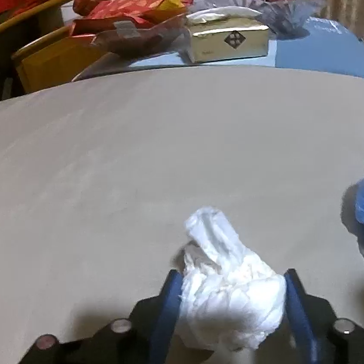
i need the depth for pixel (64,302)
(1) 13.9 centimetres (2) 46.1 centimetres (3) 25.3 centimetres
1
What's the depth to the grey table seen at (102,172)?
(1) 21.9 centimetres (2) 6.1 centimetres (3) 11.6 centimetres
1
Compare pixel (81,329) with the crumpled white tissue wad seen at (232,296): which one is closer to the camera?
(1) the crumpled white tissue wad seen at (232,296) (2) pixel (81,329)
1
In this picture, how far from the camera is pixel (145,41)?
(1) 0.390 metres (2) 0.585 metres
1
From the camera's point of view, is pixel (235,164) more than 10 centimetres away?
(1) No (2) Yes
2
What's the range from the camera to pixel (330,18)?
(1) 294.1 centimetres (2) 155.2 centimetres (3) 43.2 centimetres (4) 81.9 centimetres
2
